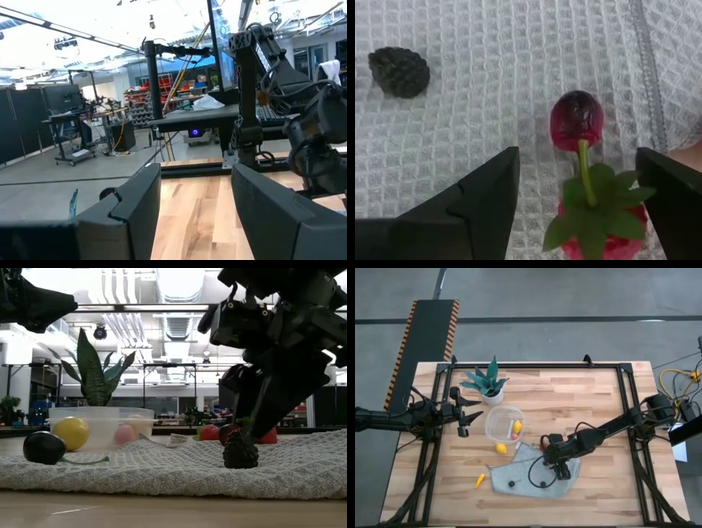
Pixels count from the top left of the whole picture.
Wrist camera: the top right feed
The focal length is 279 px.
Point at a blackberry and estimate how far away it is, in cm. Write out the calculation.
Location: (399, 71)
Endpoints: (399, 47), (399, 96)
Size in the image = 96 - 47 = 49 px
True size ~ 2.2 cm
Distance = focal length * true size / size in the image = 279 * 2.2 / 49 = 12.5 cm
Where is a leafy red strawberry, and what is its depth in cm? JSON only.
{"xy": [591, 236], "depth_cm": 8.5}
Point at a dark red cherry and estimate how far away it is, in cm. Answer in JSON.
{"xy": [577, 118], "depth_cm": 10.1}
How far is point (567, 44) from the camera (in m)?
0.129
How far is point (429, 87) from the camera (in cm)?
12.8
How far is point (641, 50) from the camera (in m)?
0.126
